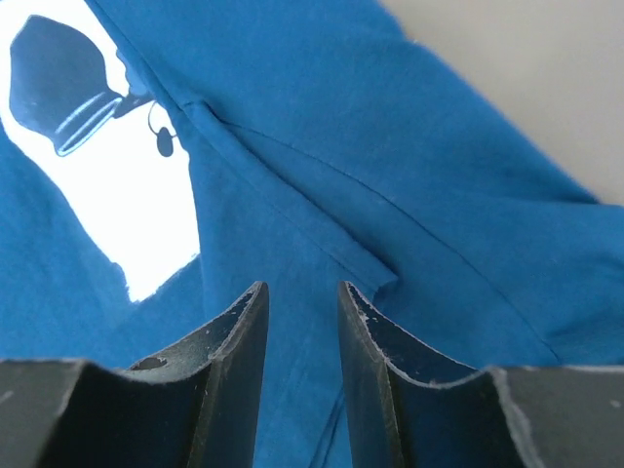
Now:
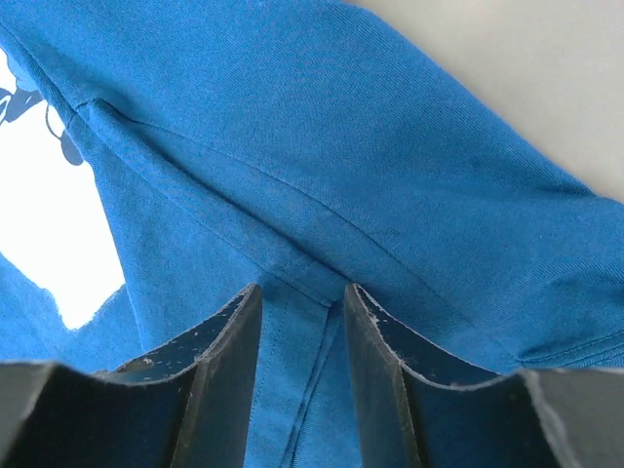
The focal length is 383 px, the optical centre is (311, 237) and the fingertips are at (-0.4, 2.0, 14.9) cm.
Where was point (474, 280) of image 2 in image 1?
[510, 260]
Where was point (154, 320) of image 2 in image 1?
[222, 288]
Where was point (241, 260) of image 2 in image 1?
[303, 240]
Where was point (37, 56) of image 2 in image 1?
[155, 68]
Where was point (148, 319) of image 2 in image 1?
[216, 287]
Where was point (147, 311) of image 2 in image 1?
[217, 280]
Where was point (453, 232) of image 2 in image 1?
[491, 223]
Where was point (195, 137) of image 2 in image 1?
[277, 137]
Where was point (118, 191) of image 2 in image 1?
[208, 173]
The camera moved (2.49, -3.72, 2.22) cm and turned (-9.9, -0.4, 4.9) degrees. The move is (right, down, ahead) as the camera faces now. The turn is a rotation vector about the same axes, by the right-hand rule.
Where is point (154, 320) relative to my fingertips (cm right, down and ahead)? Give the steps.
In image 1: (222, 288)
Lens distortion: small
Without the rotation = (222, 288) rotated by (9.9, 0.4, -4.9) degrees = (227, 229)
Disparity in y = 229 - 320 = -91 px
Pixels from centre = 229 - 237 = -8 px
Depth = (focal length × move down - pixels from centre × move ahead) / disparity = (383 × (-3.72) - (-8) × 2.22) / (-91) = (-1424.76 - (-17.76)) / (-91) = -1407 / (-91) = 15.5 cm
Right of the camera = (x - centre x) × depth / focal length = (154 - 311) × 15.5 / 383 = -6.4 cm
Down from the camera = (y - centre y) × depth / focal length = (320 - 237) × 15.5 / 383 = 3.4 cm
From the fingertips = (right, down, depth) - fingertips = (-6.4, 3.4, 15.5) - (-0.4, 2.0, 14.9) = (-6.0, 1.4, 0.6) cm
If I closed now, would that point be between the fingertips? no
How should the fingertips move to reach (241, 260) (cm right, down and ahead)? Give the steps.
In image 1: (303, 240)
Lens distortion: small
Without the rotation = (303, 240) rotated by (9.9, 0.4, -4.9) degrees = (303, 174)
Disparity in y = 174 - 260 = -86 px
Pixels from centre = 174 - 237 = -63 px
Depth = (focal length × move down - pixels from centre × move ahead) / disparity = (383 × (-3.72) - (-63) × 2.22) / (-86) = (-1424.76 - (-139.86)) / (-86) = -1284.9 / (-86) = 14.9 cm
Right of the camera = (x - centre x) × depth / focal length = (241 - 311) × 14.9 / 383 = -2.7 cm
Down from the camera = (y - centre y) × depth / focal length = (260 - 237) × 14.9 / 383 = 0.9 cm
From the fingertips = (right, down, depth) - fingertips = (-2.7, 0.9, 14.9) - (-0.4, 2.0, 14.9) = (-2.3, -1.1, 0.0) cm
If I closed now, would that point be between the fingertips? maybe
